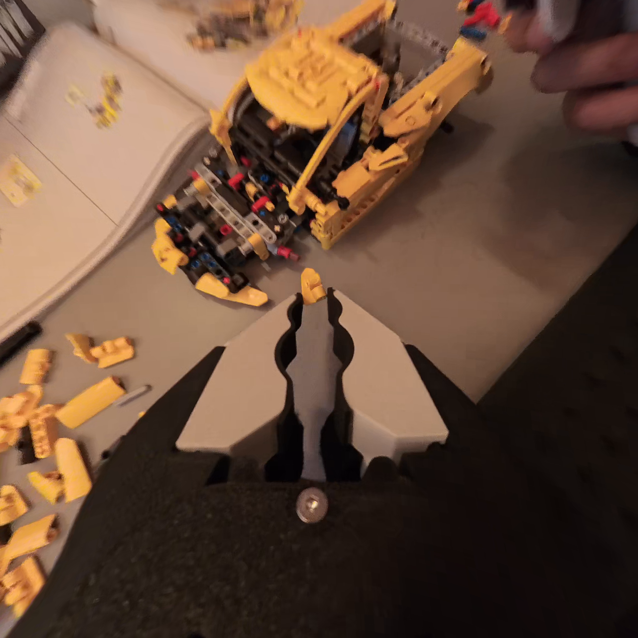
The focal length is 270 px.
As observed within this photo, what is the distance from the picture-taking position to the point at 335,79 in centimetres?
15.4

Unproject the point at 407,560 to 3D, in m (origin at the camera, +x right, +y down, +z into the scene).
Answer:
(0.014, 0.039, 0.043)

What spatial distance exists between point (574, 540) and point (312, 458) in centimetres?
13.2

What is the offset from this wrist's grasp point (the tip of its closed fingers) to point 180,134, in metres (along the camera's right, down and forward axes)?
(-0.105, -0.126, 0.051)

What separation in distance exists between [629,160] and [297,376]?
11.60 inches

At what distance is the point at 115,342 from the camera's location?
186 mm

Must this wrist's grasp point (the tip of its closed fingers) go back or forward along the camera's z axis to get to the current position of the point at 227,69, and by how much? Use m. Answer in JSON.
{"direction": "forward", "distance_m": 0.060}

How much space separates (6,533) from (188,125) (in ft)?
0.972

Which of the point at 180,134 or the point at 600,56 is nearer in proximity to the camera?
the point at 600,56

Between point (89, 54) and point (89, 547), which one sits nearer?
point (89, 547)

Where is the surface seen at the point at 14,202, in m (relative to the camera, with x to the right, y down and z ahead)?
(-0.260, -0.100, 0.229)

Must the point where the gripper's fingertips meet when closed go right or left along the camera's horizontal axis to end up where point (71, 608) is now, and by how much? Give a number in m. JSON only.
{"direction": "left", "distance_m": 0.036}

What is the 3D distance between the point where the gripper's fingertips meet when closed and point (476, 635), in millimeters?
131

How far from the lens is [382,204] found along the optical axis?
20.8 centimetres

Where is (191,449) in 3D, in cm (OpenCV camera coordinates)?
(-3.0, 3.1, 6.3)

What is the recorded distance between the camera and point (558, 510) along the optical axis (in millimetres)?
131

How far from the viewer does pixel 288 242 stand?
0.205m

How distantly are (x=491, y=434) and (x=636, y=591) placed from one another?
0.485ft

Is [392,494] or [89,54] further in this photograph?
[89,54]

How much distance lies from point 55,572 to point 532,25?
0.251 metres

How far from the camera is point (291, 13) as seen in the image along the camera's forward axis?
0.881 feet

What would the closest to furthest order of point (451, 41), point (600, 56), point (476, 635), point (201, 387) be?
point (476, 635) < point (201, 387) < point (600, 56) < point (451, 41)

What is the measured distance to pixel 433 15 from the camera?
0.844 ft

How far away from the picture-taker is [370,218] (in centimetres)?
20.5

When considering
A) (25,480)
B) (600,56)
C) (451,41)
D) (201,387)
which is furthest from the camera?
(451,41)

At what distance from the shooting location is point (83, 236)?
0.703 feet

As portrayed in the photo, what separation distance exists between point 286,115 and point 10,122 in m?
0.290
